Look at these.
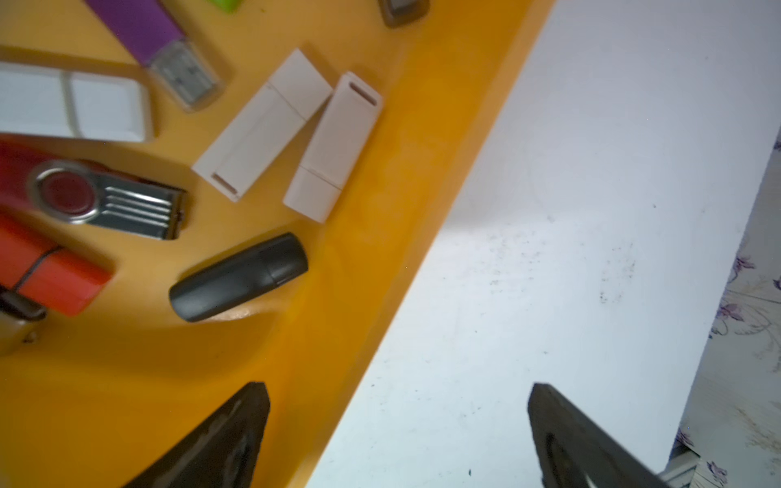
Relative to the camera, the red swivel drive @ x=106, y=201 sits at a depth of 9.2cm.
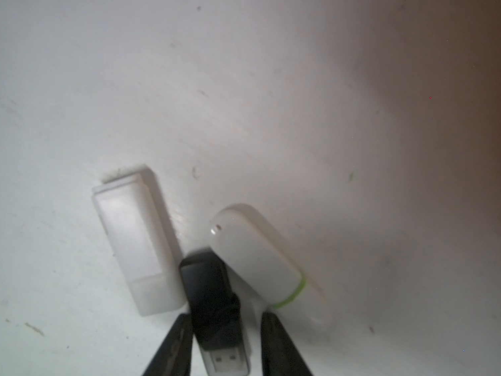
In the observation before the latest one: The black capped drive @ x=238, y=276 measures 1.9cm across.
